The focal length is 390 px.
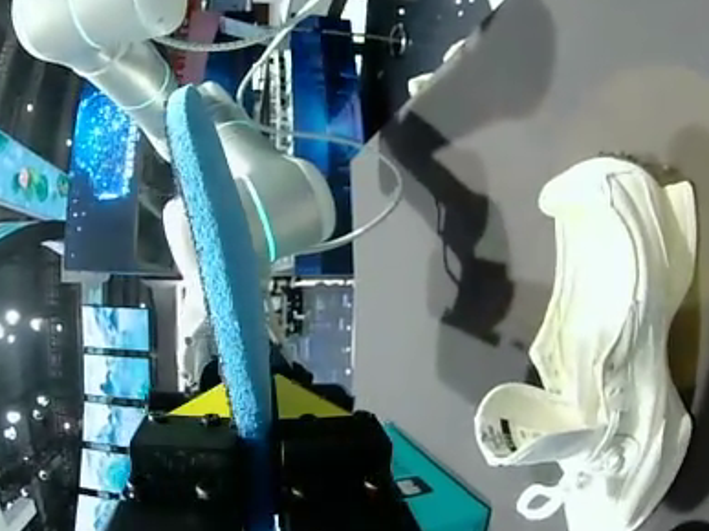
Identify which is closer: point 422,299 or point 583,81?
point 583,81

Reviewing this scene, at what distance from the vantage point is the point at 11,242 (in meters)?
3.57

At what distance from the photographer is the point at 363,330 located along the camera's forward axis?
0.93 metres

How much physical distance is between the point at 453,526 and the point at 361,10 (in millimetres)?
3322

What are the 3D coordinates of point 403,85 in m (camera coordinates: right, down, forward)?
(0.342, -1.095, 2.207)

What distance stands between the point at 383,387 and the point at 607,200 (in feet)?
2.19

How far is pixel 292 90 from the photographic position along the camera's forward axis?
224.6 cm

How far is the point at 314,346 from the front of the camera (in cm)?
500.0

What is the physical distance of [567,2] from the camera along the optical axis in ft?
0.90

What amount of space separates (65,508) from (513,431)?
7.95 m

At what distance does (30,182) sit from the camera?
156.32 inches

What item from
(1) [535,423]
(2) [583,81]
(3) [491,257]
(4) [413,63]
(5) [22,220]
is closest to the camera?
(1) [535,423]

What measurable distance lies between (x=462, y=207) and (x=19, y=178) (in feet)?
18.79

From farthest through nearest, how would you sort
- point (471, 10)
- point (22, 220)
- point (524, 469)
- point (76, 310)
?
point (76, 310) > point (22, 220) > point (471, 10) > point (524, 469)

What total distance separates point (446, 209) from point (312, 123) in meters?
1.94

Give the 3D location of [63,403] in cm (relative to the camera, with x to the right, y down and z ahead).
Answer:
(-499.1, 263.5, 515.3)

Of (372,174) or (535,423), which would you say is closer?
(535,423)

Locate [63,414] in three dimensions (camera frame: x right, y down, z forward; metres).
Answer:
(-4.988, 2.845, 5.109)

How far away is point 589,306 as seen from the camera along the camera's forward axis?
0.24 meters

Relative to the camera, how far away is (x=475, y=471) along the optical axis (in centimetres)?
45.3

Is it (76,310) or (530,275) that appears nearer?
(530,275)

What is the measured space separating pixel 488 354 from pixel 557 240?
24.9 centimetres

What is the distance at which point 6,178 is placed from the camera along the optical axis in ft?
11.35
